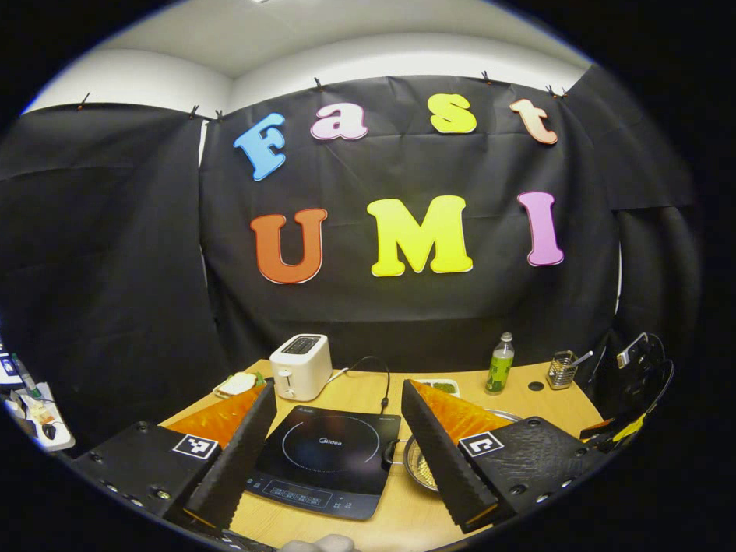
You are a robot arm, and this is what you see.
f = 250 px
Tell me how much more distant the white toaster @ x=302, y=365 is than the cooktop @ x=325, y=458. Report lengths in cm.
Approximately 25.6 centimetres.
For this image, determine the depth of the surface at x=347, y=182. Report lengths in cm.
Approximately 83.6 centimetres.
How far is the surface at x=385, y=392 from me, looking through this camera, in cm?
Approximately 66.3 centimetres.
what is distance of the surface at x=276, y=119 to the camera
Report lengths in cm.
Approximately 83.3 centimetres.
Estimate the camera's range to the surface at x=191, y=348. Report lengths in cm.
Approximately 78.7 centimetres.
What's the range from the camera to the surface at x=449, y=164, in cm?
Approximately 78.5 centimetres.
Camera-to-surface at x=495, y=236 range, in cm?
Approximately 78.4 centimetres.
